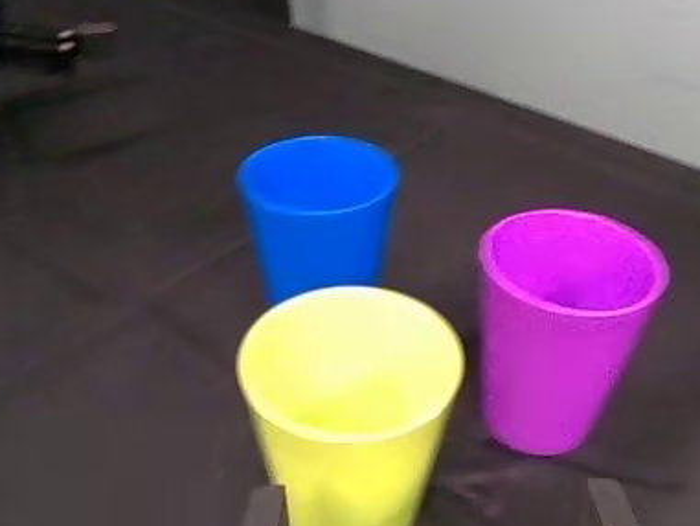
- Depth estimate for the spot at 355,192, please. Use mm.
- 336mm
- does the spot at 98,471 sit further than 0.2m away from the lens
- yes
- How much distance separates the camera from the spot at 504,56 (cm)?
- 85.1cm
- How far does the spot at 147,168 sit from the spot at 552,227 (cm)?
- 28.1cm
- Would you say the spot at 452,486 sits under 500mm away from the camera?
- yes
